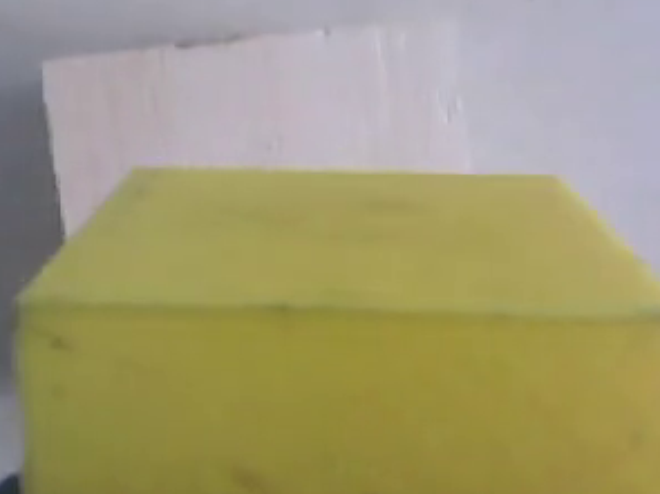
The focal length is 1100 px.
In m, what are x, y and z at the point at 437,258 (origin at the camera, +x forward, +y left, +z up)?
(0.104, -0.010, -0.001)

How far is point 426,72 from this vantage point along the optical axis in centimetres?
21.5

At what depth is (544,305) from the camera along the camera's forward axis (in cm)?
9.2

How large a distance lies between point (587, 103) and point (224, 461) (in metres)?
0.236

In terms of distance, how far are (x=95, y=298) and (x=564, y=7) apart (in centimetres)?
24.0

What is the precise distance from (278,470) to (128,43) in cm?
20.9

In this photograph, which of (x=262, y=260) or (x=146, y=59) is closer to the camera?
(x=262, y=260)

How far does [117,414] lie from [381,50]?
5.36 inches

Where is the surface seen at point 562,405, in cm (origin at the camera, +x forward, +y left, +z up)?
(9.1, -1.9, -1.3)

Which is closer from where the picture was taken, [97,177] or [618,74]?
[97,177]

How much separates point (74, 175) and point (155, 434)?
4.85 inches

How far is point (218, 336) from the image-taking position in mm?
89

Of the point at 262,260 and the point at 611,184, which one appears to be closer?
the point at 262,260

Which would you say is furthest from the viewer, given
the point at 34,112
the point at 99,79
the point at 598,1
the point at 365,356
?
the point at 598,1

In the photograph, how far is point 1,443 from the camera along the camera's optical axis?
0.287m

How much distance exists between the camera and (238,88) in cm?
21.1

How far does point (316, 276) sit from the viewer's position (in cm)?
9.7

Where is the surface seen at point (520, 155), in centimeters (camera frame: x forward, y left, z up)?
(30.5, -5.3, 2.5)

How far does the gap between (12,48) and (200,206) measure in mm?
175

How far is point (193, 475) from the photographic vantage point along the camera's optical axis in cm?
9.3

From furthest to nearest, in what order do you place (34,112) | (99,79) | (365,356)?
(34,112) > (99,79) > (365,356)

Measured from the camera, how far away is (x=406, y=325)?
0.089 metres

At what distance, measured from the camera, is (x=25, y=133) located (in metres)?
0.282
